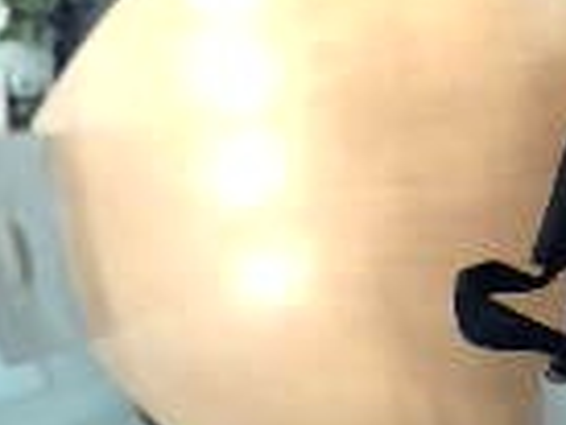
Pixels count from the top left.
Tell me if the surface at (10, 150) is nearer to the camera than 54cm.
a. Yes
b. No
a
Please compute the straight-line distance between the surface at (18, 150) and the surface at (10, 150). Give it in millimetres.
12mm
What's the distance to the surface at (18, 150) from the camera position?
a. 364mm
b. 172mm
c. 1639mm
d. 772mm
a
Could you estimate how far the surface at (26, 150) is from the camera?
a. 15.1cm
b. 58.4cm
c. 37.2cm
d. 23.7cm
c
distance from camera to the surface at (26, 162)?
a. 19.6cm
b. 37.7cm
b
